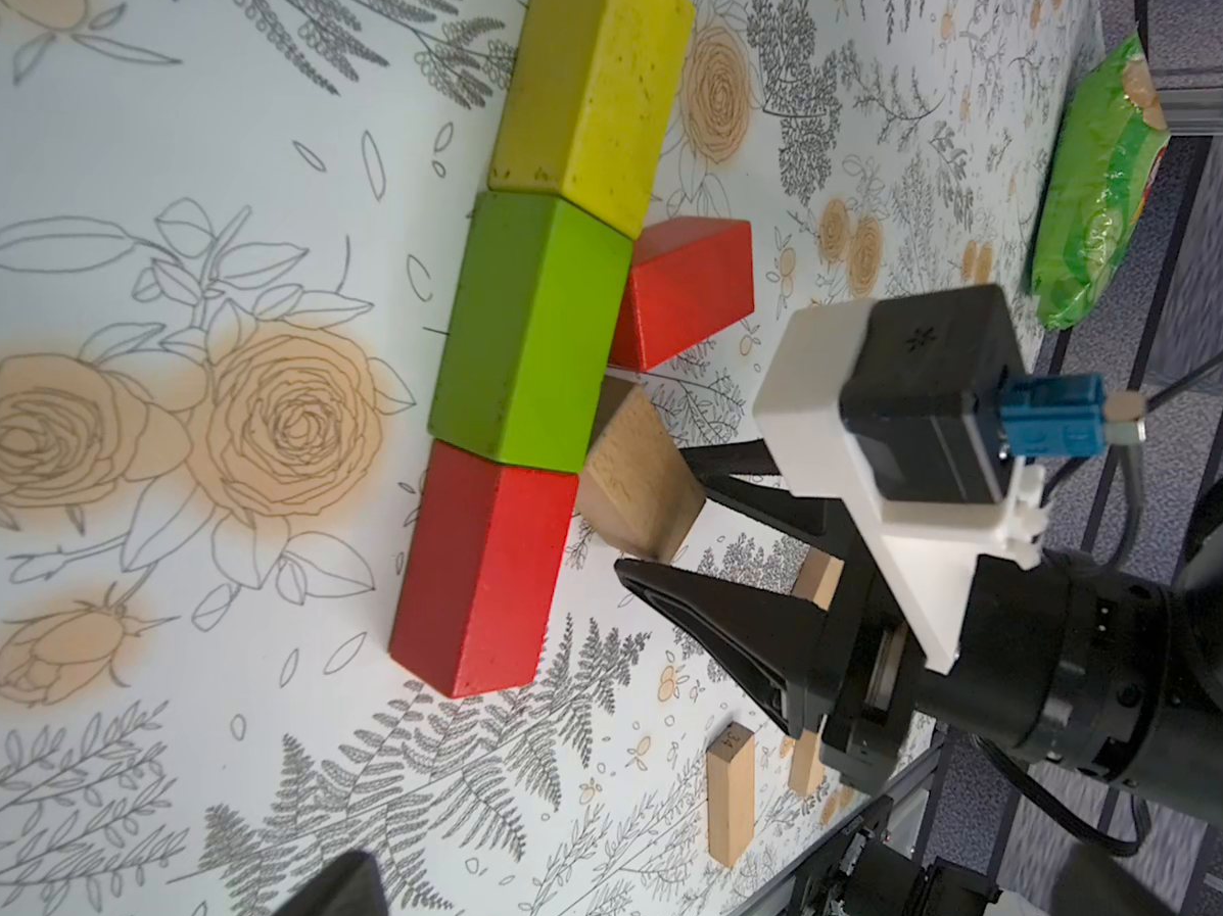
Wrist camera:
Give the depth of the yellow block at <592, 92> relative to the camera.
6.3 in

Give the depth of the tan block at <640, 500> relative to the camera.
8.4 in

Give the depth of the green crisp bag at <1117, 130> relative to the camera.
22.0 in

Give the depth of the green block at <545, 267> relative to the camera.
6.4 in

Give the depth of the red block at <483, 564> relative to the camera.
6.7 in

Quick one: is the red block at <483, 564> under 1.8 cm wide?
No

